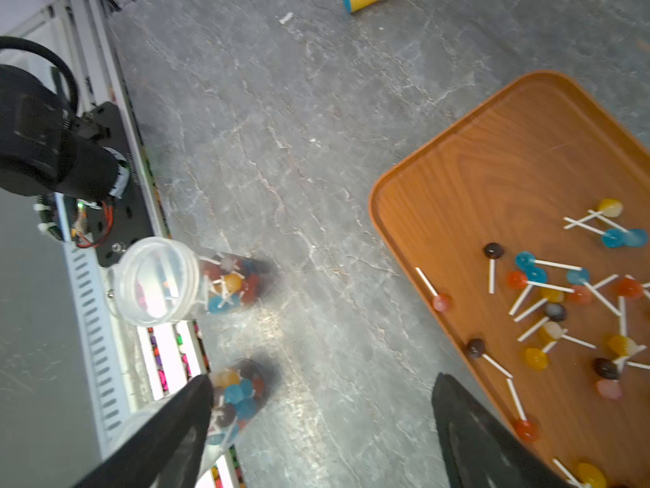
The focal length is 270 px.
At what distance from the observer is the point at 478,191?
26.2cm

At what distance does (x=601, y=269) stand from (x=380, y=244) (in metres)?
0.184

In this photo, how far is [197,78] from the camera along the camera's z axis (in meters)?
0.339

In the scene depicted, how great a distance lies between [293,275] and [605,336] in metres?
0.270

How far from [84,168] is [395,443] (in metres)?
0.390

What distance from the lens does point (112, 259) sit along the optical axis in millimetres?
312

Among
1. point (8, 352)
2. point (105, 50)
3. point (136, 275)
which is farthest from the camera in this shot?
point (105, 50)

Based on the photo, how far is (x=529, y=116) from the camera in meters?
0.264

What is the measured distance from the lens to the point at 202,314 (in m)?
0.215

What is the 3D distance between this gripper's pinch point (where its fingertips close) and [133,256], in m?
0.160

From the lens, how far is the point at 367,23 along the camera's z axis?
0.311m

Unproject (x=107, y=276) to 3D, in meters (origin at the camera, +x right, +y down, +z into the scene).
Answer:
(-0.257, 0.035, 0.316)

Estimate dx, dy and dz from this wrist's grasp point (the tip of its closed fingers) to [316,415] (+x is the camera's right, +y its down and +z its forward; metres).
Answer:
(-0.007, 0.101, 0.163)

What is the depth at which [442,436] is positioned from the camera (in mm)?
91

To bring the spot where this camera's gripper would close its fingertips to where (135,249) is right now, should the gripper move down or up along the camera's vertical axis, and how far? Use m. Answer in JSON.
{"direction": "up", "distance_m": 0.045}

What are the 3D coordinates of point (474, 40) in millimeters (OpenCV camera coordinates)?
(157, -201, 288)

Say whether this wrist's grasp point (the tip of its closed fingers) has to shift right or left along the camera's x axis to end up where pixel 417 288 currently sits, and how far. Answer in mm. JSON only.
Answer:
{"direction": "right", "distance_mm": 84}

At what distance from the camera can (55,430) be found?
0.977ft

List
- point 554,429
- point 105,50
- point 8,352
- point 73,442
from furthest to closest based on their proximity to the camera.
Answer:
point 105,50 > point 8,352 > point 73,442 > point 554,429

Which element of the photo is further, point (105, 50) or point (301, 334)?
point (105, 50)

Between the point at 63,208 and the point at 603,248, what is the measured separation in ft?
1.904

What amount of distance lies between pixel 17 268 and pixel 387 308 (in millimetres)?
457

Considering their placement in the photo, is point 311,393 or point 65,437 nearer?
point 311,393

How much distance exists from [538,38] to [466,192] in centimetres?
17.0

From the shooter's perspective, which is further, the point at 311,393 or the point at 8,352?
the point at 8,352

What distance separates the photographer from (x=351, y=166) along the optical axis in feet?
0.948

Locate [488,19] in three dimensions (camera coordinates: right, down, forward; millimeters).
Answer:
(173, -222, 289)
